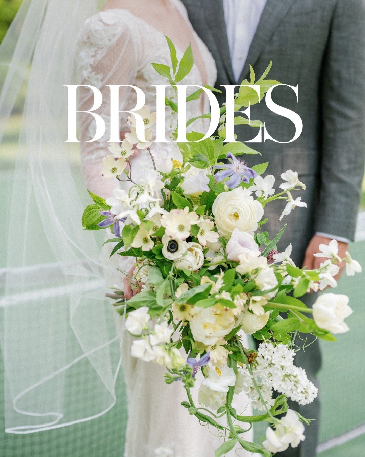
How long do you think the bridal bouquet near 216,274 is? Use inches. roughly 20.3 in
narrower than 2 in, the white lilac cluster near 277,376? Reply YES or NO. NO
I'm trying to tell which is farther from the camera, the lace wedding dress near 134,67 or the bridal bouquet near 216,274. the lace wedding dress
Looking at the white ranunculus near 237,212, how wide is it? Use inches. roughly 2.5 in
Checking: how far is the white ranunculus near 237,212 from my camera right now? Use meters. roughly 0.936 m
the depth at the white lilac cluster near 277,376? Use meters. roughly 0.926 m
